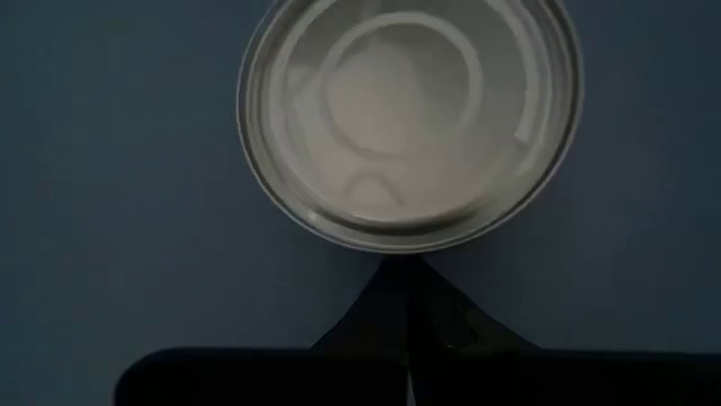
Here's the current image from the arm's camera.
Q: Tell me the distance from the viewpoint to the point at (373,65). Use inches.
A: about 3.8 inches
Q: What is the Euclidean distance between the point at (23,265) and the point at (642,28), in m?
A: about 0.232 meters
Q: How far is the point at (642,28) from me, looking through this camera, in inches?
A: about 4.5 inches
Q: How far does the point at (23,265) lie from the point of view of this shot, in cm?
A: about 13.9 centimeters
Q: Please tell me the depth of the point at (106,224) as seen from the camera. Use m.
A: about 0.135 meters
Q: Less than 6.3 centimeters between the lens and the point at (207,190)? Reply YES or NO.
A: NO
